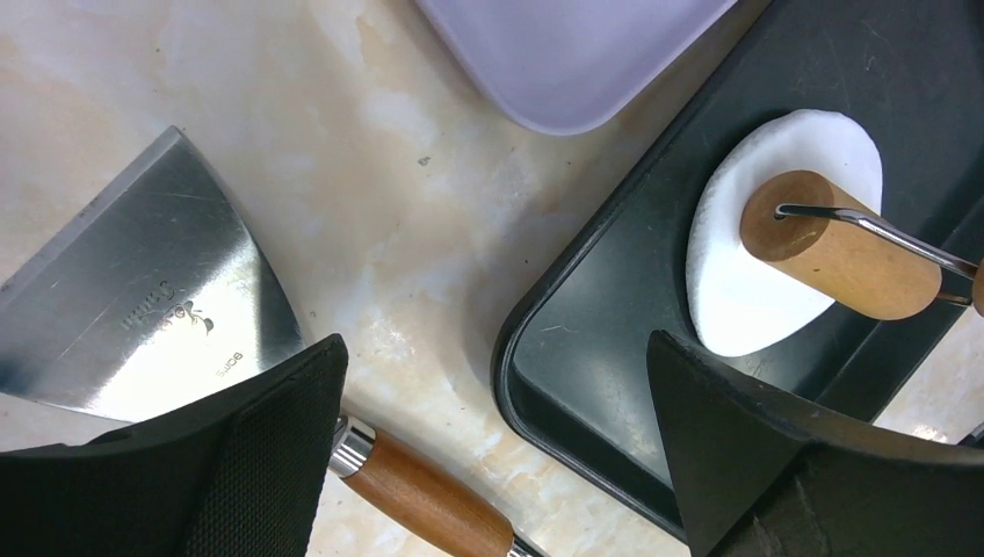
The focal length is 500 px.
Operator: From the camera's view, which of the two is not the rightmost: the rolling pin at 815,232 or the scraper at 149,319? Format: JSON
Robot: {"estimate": "the scraper"}
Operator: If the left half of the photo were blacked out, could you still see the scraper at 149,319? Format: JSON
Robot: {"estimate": "no"}
